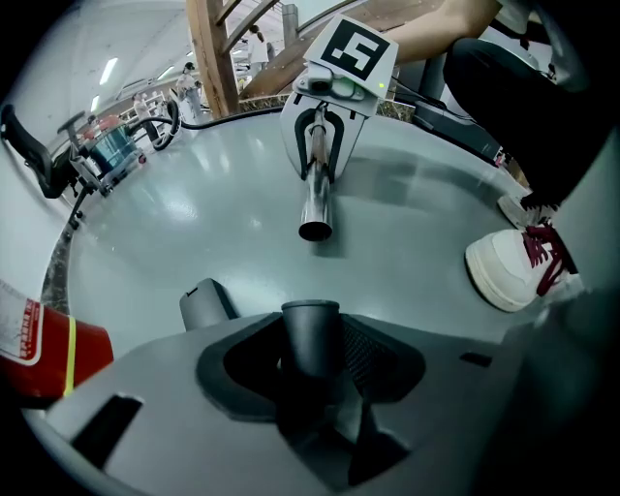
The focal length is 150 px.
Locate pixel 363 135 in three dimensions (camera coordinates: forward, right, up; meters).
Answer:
(0.385, 0.175, 0.356)

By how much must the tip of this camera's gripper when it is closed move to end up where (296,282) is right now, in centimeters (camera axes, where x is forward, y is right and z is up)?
(3.4, -2.0, 1.6)

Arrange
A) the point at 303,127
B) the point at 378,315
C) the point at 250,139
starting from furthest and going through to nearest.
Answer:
1. the point at 250,139
2. the point at 303,127
3. the point at 378,315

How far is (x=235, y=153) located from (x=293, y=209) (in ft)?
1.011

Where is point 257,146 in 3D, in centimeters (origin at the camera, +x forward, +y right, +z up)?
(35.4, -14.7, 28.1)

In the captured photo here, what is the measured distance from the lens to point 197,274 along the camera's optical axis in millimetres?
149

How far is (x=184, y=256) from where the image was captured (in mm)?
163

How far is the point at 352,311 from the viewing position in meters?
0.126

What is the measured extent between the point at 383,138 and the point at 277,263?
1.703 feet

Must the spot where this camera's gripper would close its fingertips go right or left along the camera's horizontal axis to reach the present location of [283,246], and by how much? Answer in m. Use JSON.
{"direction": "left", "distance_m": 0.038}

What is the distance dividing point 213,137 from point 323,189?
0.740 metres

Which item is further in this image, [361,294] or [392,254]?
[392,254]

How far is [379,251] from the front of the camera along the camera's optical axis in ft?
0.530

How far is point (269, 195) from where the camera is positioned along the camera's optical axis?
22.2cm

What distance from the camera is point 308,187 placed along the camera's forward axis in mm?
172

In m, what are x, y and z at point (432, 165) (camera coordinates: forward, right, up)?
(0.300, 0.341, 0.223)

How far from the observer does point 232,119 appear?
729 millimetres

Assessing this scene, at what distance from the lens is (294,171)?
0.259 metres

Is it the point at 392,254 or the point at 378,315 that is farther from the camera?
the point at 392,254

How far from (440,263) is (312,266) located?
16.4 cm

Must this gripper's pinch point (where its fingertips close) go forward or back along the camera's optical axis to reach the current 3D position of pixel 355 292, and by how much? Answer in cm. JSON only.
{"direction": "forward", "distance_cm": 2.7}

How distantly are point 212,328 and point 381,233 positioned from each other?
0.192 metres

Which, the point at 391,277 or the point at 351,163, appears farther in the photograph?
the point at 351,163

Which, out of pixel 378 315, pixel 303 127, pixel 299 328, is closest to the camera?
pixel 299 328

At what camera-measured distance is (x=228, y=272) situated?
15.1 centimetres

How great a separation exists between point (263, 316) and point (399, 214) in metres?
0.217

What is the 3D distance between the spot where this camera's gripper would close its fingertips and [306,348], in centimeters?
3.6
